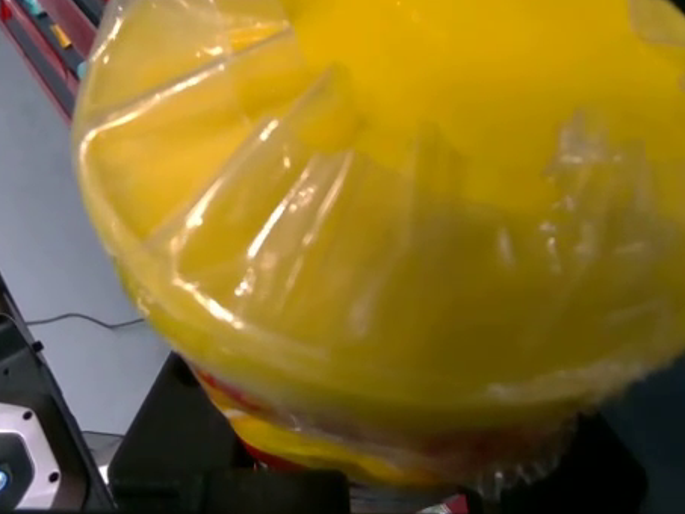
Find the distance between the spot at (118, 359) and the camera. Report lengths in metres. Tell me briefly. It's 1.25 meters away.
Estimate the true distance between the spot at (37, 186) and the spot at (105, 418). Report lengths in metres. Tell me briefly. Best guess: 0.80 meters.
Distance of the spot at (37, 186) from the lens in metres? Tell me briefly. Maybe 1.51 meters.
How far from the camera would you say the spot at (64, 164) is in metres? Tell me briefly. 1.55 meters or so.
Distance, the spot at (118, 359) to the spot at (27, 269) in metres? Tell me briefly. Looks like 0.42 meters.
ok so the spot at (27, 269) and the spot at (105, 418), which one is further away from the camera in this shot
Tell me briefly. The spot at (27, 269) is farther.
